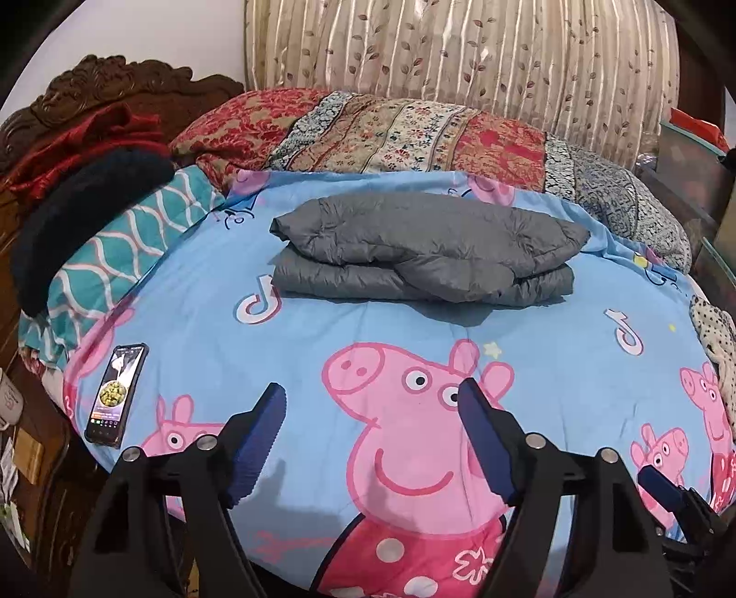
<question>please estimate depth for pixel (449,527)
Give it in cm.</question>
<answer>18.8</answer>
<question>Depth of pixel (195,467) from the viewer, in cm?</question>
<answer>6.0</answer>
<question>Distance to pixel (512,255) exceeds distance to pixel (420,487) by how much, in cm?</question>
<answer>13.3</answer>
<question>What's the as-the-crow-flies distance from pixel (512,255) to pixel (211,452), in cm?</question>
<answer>39.6</answer>
